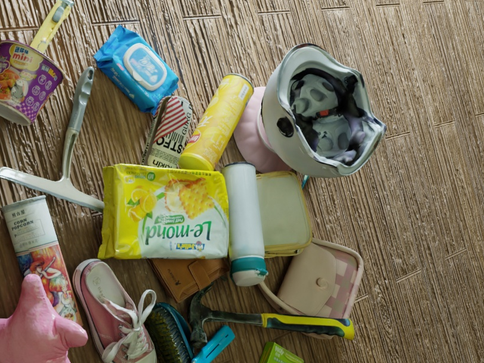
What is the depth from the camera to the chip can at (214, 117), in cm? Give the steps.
Edge pixels: (243, 76), (193, 170)
Actual span parallel to the image plane: about 20.4 cm
Span in the image = sqrt((243 - 193)^2 + (170 - 76)^2) = 106 px
Focal length: about 550 px
Distance = focal length * actual span / span in the image = 550 * 20.4 / 106 = 105.8 cm
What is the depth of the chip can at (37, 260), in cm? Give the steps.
Edge pixels: (42, 195), (81, 325)
Actual span parallel to the image plane: about 21.3 cm
Span in the image = sqrt((81 - 42)^2 + (325 - 195)^2) = 136 px
Distance = focal length * actual span / span in the image = 550 * 21.3 / 136 = 86.1 cm
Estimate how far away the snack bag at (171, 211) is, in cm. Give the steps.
Edge pixels: (102, 211), (228, 211)
Actual span parallel to the image plane: about 21.7 cm
Span in the image = 228 - 102 = 126 px
Distance = focal length * actual span / span in the image = 550 * 21.7 / 126 = 94.7 cm
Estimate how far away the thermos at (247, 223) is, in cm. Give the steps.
Edge pixels: (236, 162), (251, 286)
Actual span parallel to the image plane: about 22.9 cm
Span in the image = sqrt((251 - 236)^2 + (286 - 162)^2) = 125 px
Distance = focal length * actual span / span in the image = 550 * 22.9 / 125 = 100.8 cm
